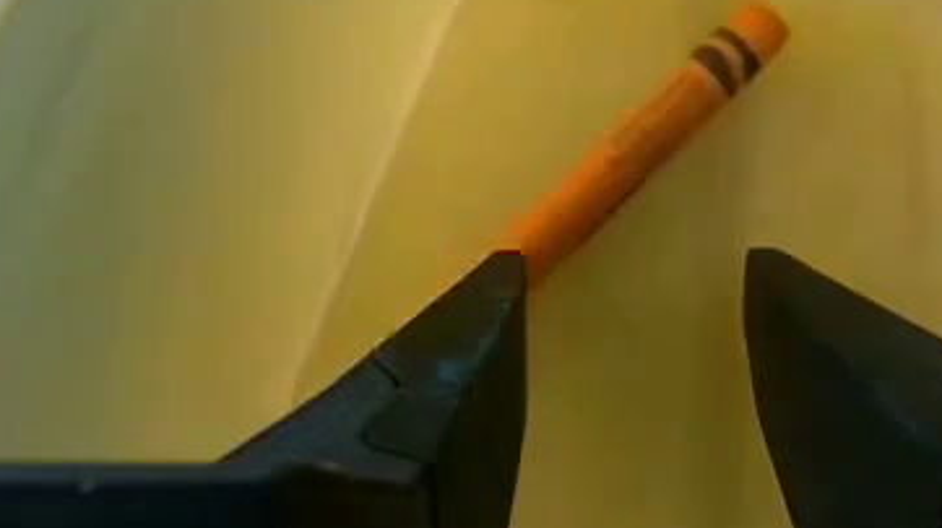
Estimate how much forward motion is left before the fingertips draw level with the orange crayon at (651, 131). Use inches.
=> 0.4
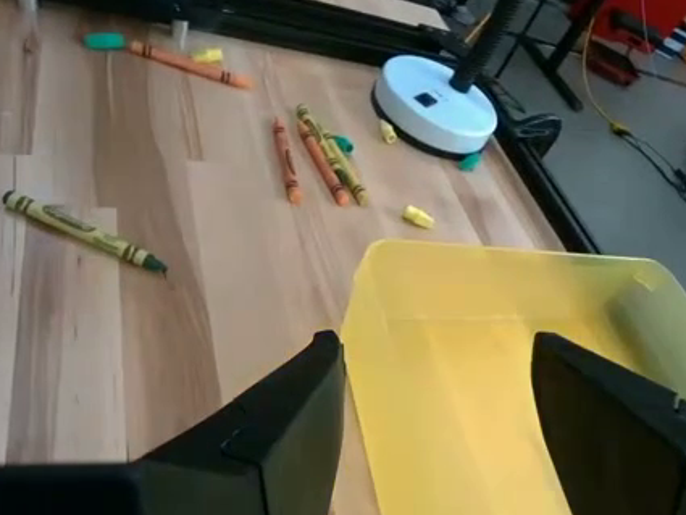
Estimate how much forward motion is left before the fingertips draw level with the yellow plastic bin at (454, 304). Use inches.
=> 8.8
